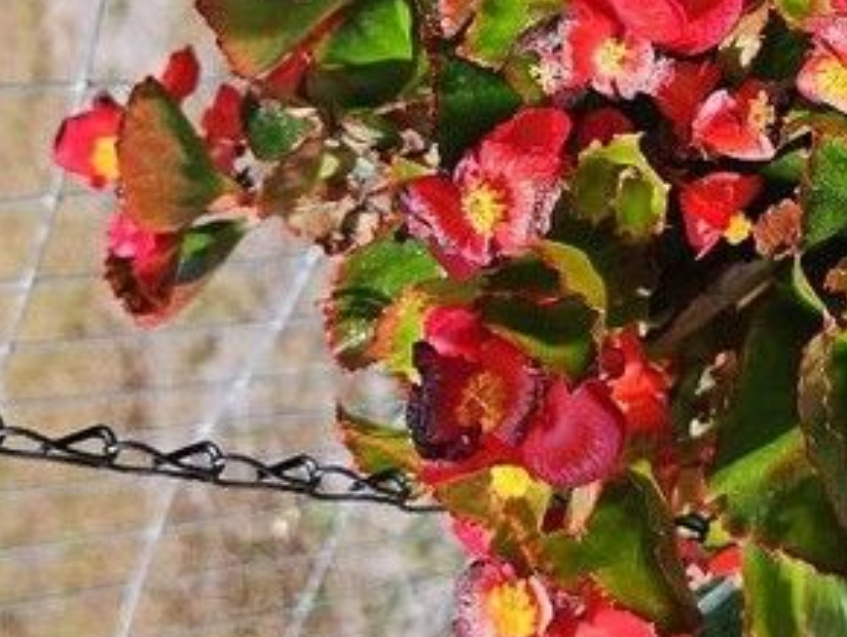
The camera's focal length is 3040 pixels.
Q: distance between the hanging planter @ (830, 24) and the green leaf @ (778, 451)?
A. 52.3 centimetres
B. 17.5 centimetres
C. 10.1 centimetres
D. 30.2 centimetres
C
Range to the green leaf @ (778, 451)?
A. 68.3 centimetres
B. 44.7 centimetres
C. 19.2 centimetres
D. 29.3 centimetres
A
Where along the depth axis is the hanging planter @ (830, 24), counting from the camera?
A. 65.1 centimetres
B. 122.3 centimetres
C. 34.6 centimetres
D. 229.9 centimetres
A
